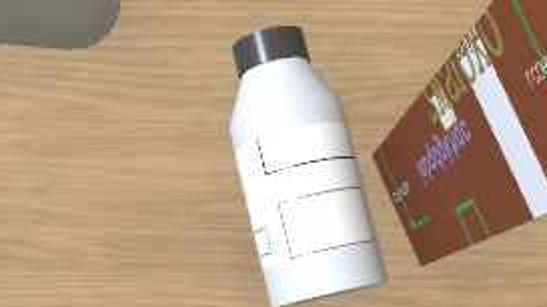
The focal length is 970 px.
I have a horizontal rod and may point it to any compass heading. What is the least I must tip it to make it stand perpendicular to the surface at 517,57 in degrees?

0

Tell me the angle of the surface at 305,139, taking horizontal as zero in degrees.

5

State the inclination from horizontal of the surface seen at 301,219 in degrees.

16

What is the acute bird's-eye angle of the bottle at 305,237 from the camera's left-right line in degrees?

76

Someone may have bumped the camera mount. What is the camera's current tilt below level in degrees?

78

